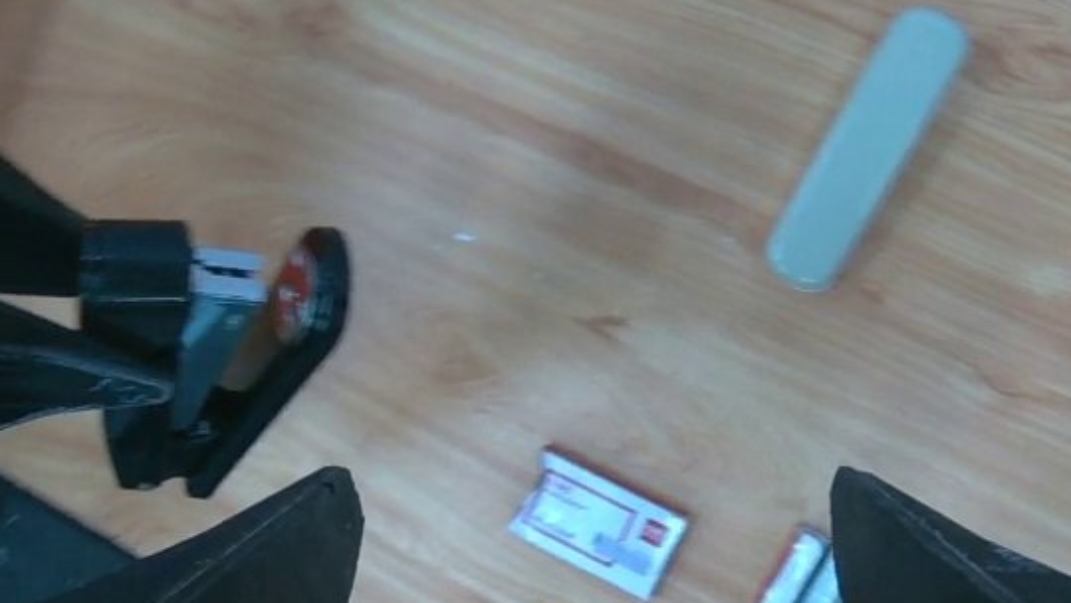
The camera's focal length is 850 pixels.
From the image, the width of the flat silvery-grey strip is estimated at 29 millimetres.
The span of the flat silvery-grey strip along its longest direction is 104 millimetres.
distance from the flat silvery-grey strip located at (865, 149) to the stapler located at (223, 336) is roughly 219 millimetres
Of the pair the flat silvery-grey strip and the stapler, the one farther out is the flat silvery-grey strip.
